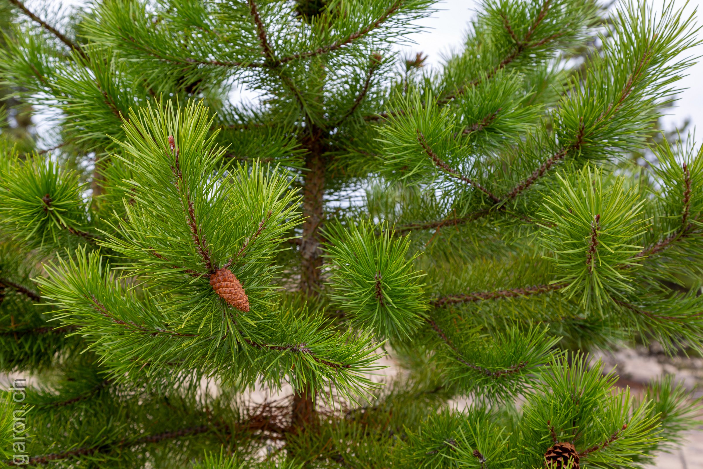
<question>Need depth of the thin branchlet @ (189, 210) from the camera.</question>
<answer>487 millimetres.</answer>
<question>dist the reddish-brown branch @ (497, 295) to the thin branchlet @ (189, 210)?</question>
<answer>Approximately 469 millimetres.</answer>
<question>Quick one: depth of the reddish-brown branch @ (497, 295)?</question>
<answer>Estimated at 794 millimetres.</answer>
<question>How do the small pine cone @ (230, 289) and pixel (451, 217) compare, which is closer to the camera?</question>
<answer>The small pine cone @ (230, 289) is closer.</answer>
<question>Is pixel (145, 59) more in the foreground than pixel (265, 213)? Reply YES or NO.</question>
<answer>NO</answer>
